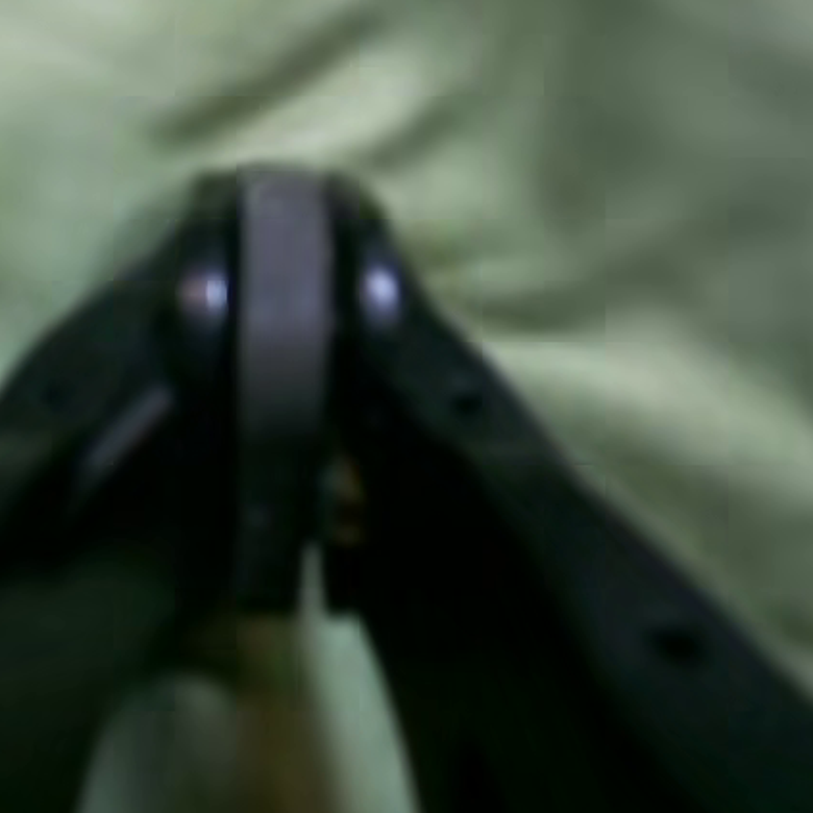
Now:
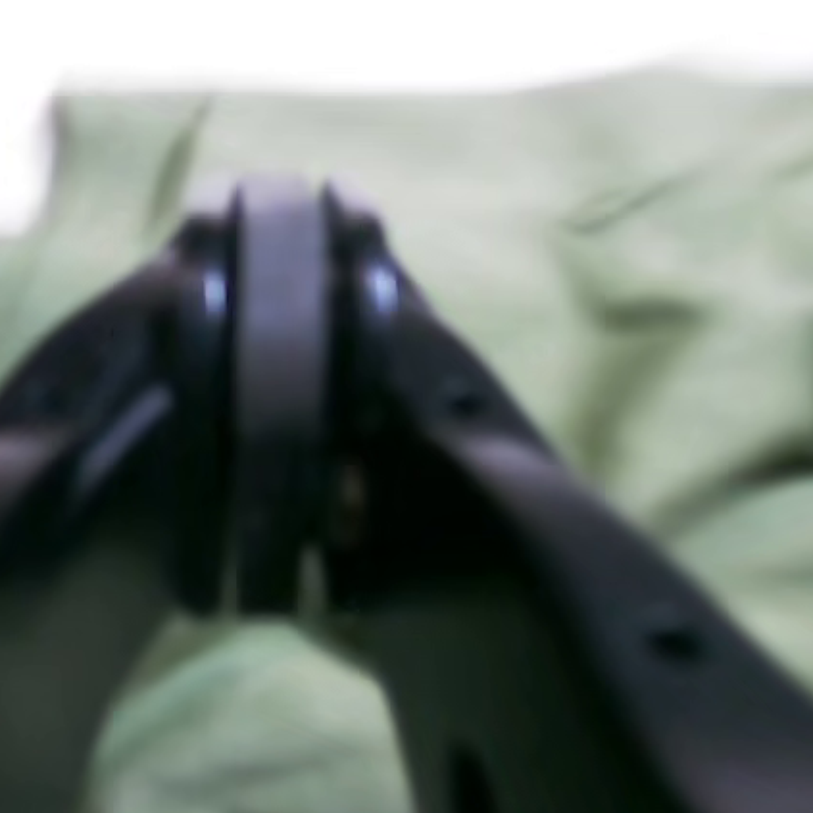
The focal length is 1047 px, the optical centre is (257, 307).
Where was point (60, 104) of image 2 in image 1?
out of view
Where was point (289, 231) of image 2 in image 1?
moved
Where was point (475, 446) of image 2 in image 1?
on the gripper
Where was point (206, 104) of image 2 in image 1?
out of view
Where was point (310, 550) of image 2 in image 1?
on the gripper
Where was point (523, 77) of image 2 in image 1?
out of view
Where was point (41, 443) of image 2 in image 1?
on the gripper
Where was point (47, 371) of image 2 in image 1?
on the gripper
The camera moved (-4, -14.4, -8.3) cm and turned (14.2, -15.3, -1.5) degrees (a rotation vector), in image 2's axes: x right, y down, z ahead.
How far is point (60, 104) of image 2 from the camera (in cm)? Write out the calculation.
Same point in image 1: out of view, so can't triangulate
Depth ≈ 25.0 cm
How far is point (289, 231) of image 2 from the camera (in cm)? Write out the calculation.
Same point in image 1: it moved, so can't triangulate
Depth ≈ 10.5 cm
